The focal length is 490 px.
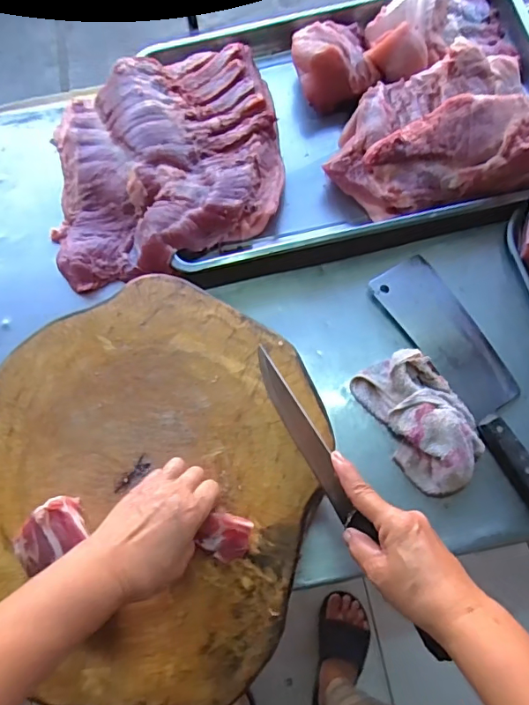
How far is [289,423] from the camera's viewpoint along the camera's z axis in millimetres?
511

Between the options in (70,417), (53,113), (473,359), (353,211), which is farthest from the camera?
(53,113)

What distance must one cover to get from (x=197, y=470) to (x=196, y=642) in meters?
0.16

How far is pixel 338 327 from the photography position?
25.67 inches

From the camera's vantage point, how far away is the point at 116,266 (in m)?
0.68

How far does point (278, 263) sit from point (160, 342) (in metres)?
0.20

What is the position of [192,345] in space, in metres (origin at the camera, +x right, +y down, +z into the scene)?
(-0.080, -0.008, 0.550)

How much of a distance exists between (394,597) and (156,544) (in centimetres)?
19.6

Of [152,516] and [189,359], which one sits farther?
[189,359]

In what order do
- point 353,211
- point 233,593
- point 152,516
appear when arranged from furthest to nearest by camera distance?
point 353,211 → point 233,593 → point 152,516

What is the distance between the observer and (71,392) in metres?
0.54

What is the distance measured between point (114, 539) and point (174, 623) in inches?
5.47

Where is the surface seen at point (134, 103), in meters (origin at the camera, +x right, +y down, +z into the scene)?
(-0.180, -0.344, 0.682)

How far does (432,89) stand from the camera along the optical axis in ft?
2.22

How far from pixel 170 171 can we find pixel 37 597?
0.52 metres

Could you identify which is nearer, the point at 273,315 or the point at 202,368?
the point at 202,368

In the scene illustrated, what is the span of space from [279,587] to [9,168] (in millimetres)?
704

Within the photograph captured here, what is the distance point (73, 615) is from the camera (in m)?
0.34

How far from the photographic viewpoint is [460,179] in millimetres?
637

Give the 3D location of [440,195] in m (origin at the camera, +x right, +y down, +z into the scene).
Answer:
(0.229, -0.205, 0.644)

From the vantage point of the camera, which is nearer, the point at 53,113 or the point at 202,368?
the point at 202,368

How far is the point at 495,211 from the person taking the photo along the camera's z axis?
65.7cm

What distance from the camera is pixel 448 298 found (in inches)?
25.63
